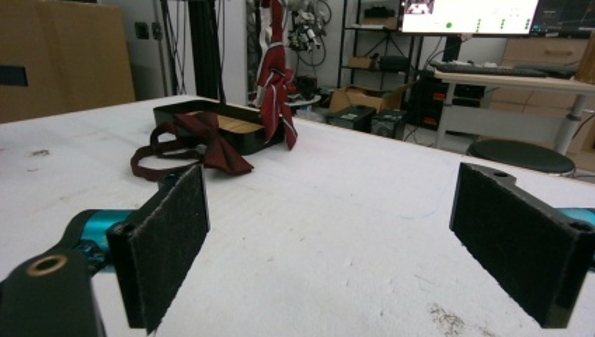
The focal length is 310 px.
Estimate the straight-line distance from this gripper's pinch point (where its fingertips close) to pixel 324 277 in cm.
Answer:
11.2

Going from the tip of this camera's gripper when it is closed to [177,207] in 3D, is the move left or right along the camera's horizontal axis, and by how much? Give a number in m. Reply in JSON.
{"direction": "left", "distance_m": 0.041}

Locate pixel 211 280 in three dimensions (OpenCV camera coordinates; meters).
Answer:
(-0.056, 0.072, 0.196)

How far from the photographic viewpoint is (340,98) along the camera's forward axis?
9.046 ft

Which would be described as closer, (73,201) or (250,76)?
(73,201)

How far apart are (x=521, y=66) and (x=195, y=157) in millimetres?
1714

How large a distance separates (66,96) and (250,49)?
5.428 feet

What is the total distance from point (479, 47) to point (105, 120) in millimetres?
2857

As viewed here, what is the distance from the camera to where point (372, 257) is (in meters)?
0.221

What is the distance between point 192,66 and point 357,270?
1524 mm

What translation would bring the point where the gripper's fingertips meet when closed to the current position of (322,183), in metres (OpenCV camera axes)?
(0.017, 0.010, 0.213)

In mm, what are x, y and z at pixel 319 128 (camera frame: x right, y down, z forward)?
(36, -65, 504)

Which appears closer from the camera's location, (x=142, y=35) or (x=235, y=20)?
(x=142, y=35)

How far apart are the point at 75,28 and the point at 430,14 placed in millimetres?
1852

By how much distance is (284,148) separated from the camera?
16.47 inches

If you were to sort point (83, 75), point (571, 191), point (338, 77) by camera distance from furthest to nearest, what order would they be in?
point (338, 77)
point (83, 75)
point (571, 191)

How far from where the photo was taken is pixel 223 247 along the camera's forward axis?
0.226 meters

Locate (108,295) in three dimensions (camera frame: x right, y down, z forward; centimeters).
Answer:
(-11.4, 7.7, 18.2)

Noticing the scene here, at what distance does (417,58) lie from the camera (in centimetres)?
290.1

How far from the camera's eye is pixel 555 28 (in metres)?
1.375

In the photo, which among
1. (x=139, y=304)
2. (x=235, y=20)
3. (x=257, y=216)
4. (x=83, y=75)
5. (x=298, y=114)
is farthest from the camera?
(x=298, y=114)

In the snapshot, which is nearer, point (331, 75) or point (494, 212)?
point (494, 212)

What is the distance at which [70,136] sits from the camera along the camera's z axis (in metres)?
0.432

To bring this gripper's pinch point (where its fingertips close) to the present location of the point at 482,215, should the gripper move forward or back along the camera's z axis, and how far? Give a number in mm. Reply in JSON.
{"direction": "back", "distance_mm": 23}

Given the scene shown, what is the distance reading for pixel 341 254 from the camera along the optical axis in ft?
0.731

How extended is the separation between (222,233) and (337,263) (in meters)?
0.092

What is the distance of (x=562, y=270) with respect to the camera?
0.063 m
